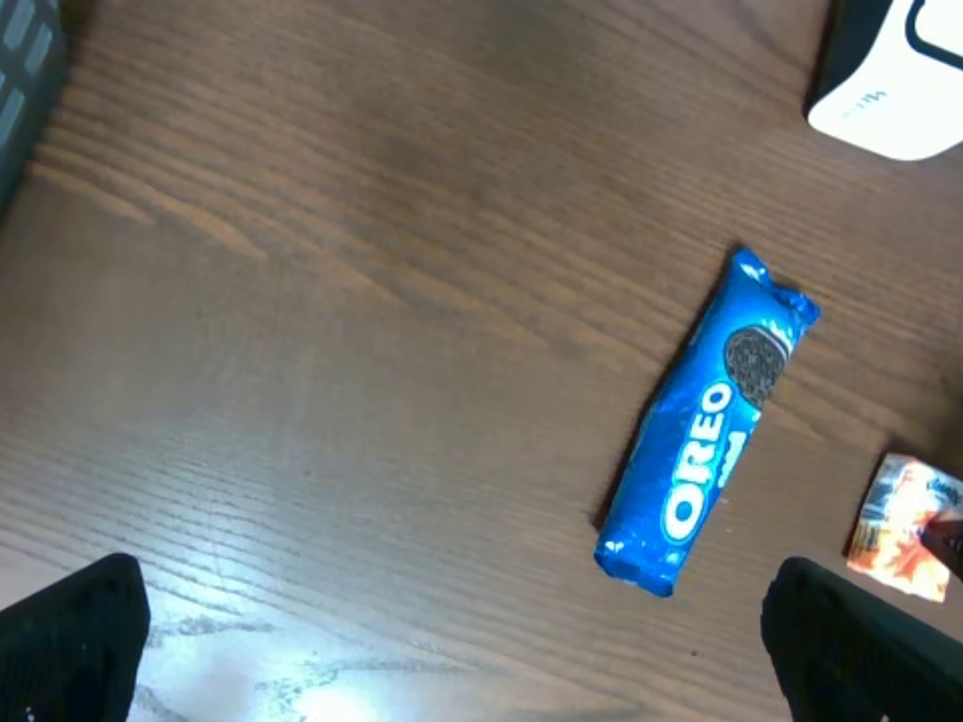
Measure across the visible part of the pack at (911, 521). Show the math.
Real size ≈ 7.5 cm
Edge pixels: (890, 586), (930, 466)
Size in the image = √((930 − 890)² + (586 − 466)²) = 126 px
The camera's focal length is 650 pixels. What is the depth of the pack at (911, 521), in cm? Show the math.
Distance = focal length × real size ÷ size in the image = 650 × 7.5 ÷ 126 = 38.7 cm
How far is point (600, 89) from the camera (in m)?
0.379
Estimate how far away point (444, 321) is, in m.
0.361
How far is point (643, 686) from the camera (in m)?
0.375
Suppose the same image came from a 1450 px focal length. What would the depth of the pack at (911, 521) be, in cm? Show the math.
Distance = focal length × real size ÷ size in the image = 1450 × 7.5 ÷ 126 = 86.3 cm
